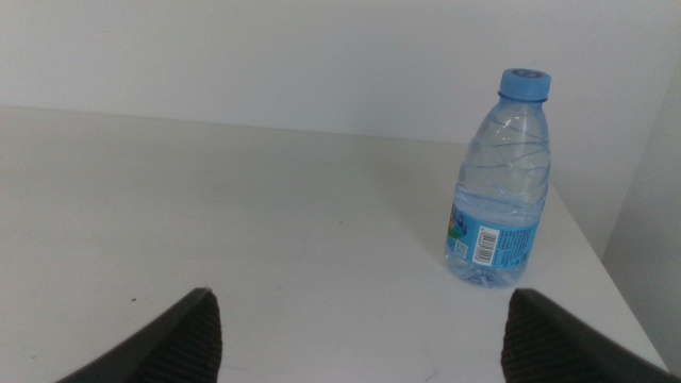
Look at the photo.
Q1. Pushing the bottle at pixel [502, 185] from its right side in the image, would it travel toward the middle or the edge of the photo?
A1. the middle

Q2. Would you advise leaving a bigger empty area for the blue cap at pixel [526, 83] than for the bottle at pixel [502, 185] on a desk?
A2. no

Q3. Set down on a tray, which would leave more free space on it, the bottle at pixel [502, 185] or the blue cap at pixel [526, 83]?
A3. the blue cap

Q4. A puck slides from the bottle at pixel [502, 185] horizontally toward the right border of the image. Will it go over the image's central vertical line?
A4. no

